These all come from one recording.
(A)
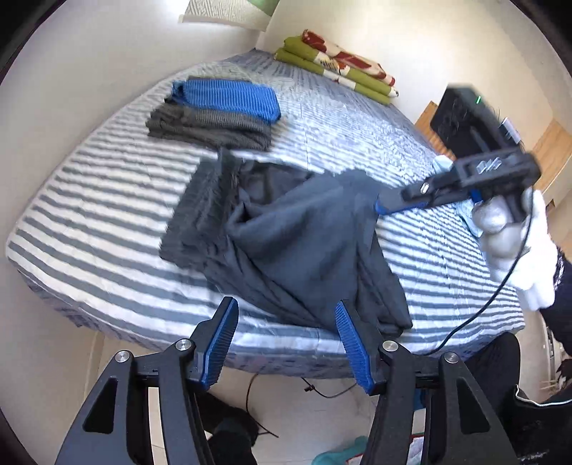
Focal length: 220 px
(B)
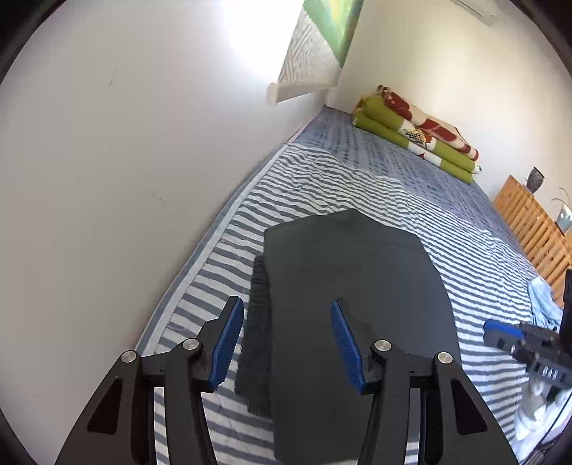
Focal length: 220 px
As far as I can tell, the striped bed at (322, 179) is 536 mm from the camera.
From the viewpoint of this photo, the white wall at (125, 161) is 134 mm away.
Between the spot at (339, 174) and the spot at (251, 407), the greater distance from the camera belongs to the spot at (339, 174).
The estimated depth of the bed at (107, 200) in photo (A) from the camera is 207 mm.
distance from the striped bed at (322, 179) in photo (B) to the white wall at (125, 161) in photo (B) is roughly 468 mm
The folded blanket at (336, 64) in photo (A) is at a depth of 1064 mm.
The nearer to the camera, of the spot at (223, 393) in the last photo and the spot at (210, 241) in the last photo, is the spot at (223, 393) in the last photo.
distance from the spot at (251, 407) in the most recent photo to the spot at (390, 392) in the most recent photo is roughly 202 mm
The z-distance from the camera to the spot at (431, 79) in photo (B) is 1030 mm.
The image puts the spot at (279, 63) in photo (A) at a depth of 1042 mm.
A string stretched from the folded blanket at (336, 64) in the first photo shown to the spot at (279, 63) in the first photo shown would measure 376 mm.
